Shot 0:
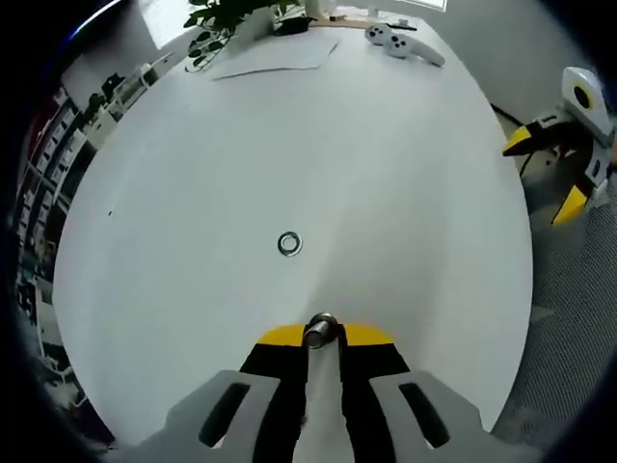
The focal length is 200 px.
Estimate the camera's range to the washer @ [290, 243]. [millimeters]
approx. 159mm
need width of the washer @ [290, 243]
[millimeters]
approx. 19mm
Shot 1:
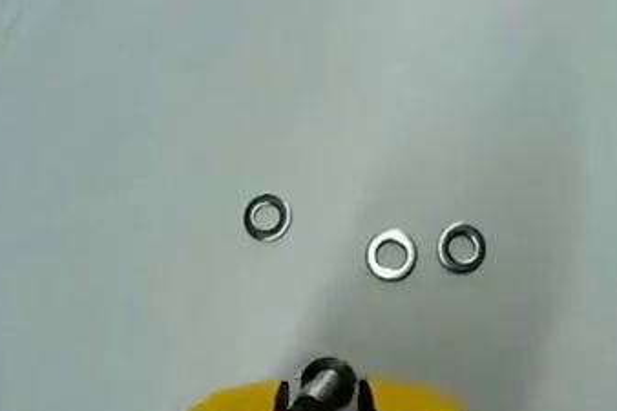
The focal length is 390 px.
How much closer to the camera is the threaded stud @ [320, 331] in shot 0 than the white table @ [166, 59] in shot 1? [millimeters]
74mm
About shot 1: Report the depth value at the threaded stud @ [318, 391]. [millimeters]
approx. 121mm
